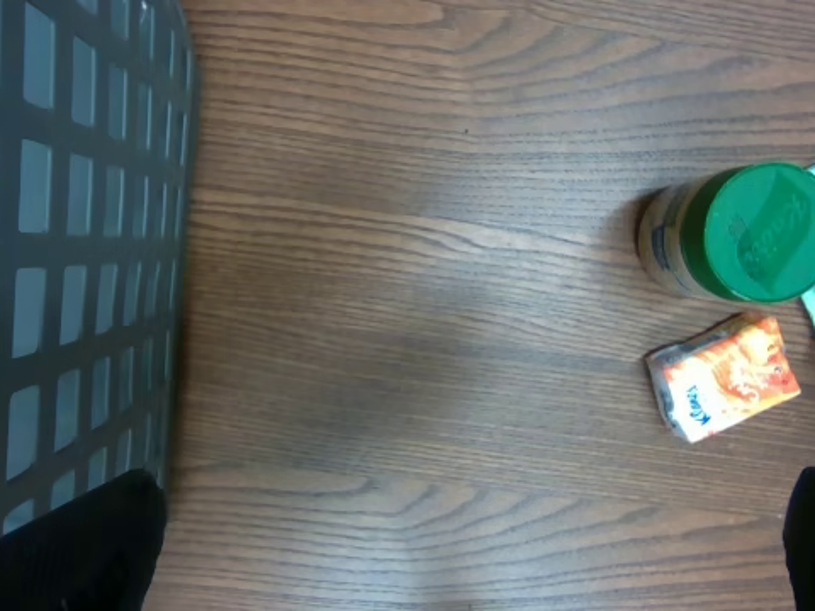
Tell me how long the orange packet is, end to end.
A: 0.231 m B: 0.134 m C: 0.077 m
C
Who's closer to the camera, the green lid or the orange packet?
A: the green lid B: the orange packet
A
Can I get the width of the orange packet?
A: 0.078 m B: 0.116 m C: 0.036 m D: 0.053 m
D
Calculate the distance from the green lid at 758,226 to the orange packet at 720,374.
A: 0.056 m B: 0.214 m C: 0.109 m D: 0.419 m
C
